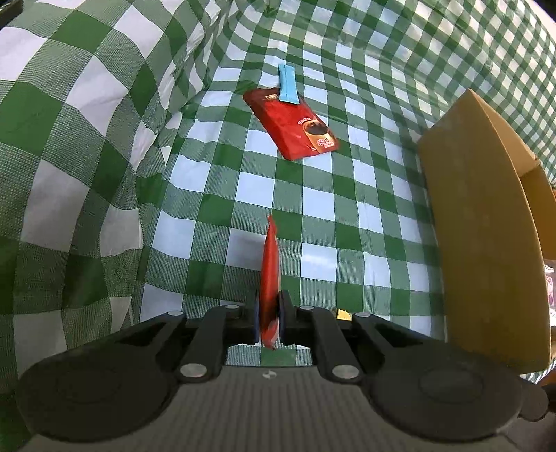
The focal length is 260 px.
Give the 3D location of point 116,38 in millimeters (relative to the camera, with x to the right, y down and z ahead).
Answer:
(-83, -103, 89)

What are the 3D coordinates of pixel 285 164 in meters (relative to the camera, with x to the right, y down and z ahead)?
(0.014, -0.068, 0.249)

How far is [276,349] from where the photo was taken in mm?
179

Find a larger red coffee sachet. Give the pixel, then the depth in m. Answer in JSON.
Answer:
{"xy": [292, 122], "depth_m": 0.265}

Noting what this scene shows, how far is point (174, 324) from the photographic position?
82 mm

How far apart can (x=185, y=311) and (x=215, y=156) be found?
0.458 ft

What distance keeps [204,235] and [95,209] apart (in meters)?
0.099

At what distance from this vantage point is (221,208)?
0.211 meters

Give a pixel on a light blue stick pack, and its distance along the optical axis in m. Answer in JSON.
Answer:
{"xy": [287, 83], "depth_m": 0.290}

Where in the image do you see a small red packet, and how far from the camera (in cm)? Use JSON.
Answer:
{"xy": [269, 271], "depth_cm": 14.1}

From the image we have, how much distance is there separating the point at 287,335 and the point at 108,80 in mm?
143

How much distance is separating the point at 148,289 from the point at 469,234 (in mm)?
316

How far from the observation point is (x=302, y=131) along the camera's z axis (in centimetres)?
26.4

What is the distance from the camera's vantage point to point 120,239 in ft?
0.424

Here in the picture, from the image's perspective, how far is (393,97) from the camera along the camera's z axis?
0.376 metres

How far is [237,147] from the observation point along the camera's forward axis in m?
0.242

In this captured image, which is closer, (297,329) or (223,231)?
(297,329)

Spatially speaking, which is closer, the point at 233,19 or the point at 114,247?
the point at 114,247

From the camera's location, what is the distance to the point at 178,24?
5.36 inches

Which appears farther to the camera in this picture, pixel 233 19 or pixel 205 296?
pixel 233 19

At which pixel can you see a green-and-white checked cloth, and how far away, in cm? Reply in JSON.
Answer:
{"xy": [215, 195], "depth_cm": 21.4}
